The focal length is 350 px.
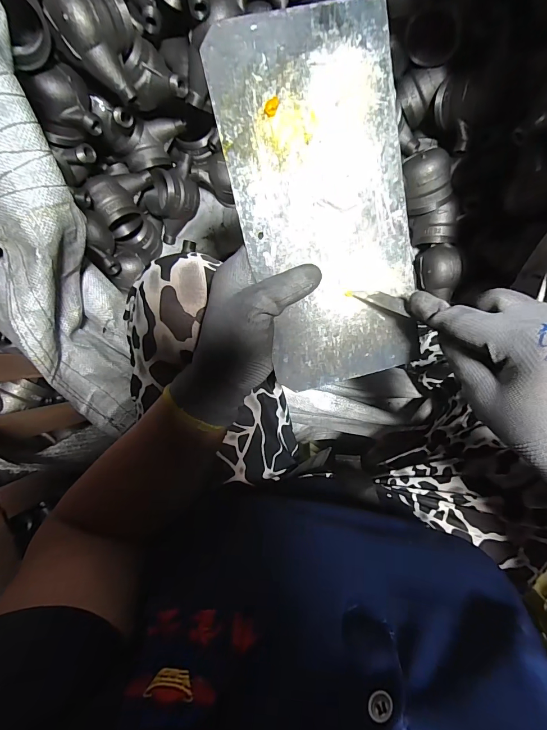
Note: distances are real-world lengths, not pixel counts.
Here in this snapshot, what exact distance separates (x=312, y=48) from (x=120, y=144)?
0.511 meters

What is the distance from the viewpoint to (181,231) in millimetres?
720

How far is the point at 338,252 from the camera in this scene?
0.250 metres

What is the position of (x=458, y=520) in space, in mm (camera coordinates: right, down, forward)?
(191, 160, 354)

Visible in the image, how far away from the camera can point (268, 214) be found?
0.775ft

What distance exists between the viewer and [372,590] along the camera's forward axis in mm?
206

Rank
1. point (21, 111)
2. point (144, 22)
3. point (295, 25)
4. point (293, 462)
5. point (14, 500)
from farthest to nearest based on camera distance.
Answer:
point (144, 22), point (14, 500), point (293, 462), point (21, 111), point (295, 25)

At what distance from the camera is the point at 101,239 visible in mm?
560

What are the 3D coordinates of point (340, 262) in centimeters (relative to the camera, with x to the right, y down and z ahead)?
(4.8, -7.4, 25.2)

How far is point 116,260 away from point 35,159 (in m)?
0.296

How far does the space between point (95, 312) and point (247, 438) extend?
244 mm

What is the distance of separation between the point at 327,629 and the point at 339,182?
0.877 feet

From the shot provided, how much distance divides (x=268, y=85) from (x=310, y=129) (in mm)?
35

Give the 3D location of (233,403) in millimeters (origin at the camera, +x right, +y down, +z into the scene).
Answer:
(-30, 29, 265)

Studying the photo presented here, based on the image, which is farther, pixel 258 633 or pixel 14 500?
pixel 14 500

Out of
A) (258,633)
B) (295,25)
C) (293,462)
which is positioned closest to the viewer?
(258,633)

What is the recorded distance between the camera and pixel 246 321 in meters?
0.222

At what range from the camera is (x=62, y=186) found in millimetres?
310

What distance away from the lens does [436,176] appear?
54.9cm

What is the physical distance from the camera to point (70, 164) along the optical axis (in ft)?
1.822

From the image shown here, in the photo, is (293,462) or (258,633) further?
(293,462)

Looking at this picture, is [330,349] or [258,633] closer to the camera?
[258,633]

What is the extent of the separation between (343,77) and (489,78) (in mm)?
460
